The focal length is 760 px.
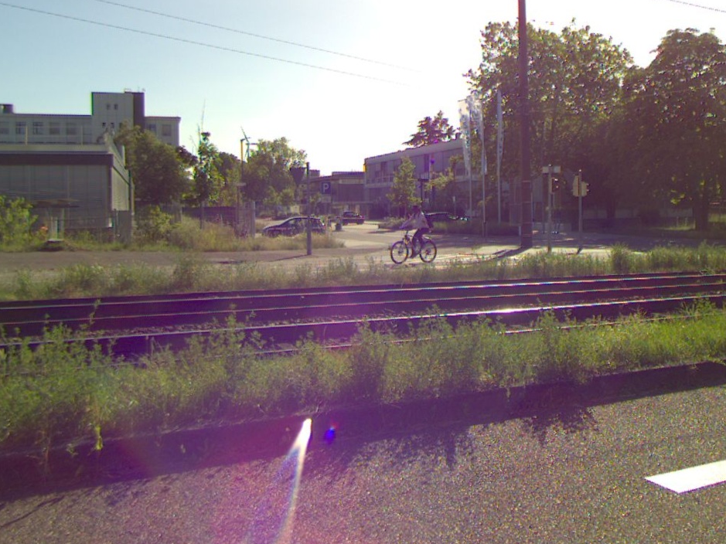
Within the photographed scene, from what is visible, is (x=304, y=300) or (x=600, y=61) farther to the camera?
(x=600, y=61)

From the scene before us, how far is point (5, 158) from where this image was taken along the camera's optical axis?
43.5 metres

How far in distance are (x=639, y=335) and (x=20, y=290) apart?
29.2 ft

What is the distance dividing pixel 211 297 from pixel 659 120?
133ft

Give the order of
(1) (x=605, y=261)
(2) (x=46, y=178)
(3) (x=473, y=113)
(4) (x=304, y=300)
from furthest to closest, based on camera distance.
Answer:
(3) (x=473, y=113) > (2) (x=46, y=178) > (1) (x=605, y=261) > (4) (x=304, y=300)

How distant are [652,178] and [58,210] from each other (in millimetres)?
33817

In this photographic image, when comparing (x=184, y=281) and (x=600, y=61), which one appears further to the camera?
(x=600, y=61)

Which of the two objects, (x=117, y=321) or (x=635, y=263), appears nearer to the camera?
(x=117, y=321)

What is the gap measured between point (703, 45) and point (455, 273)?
128 ft

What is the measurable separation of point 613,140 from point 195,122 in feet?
91.0

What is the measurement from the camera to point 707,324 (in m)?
7.35

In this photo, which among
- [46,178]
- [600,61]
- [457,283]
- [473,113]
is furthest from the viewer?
[600,61]

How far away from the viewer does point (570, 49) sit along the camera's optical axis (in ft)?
194

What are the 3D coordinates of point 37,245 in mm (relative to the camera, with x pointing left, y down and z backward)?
(9914, -843, -23992)

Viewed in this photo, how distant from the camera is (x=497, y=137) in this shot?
53.7 meters

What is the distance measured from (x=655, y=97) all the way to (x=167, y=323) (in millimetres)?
42906

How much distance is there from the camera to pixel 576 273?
1607 cm

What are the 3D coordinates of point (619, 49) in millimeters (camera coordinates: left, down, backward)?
(-21375, -17779, -60845)

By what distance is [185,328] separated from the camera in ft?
27.9

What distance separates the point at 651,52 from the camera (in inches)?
1910

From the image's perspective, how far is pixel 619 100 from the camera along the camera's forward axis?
1919 inches

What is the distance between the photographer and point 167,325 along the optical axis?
9.03 meters

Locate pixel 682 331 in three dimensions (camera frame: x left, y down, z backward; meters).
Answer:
(-3.02, 0.54, -7.09)
